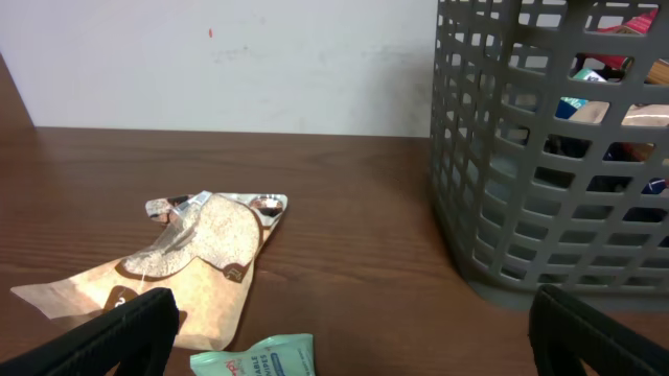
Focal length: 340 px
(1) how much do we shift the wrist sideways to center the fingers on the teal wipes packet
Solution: Left 3.8 cm.
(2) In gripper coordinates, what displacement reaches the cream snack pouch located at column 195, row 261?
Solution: Left 12.9 cm, down 12.4 cm and forward 17.7 cm.
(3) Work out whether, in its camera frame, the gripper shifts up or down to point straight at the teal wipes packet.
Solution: Down.
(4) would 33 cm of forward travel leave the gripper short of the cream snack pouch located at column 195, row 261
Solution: No.
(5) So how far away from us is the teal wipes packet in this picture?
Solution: Roughly 22.6 cm.
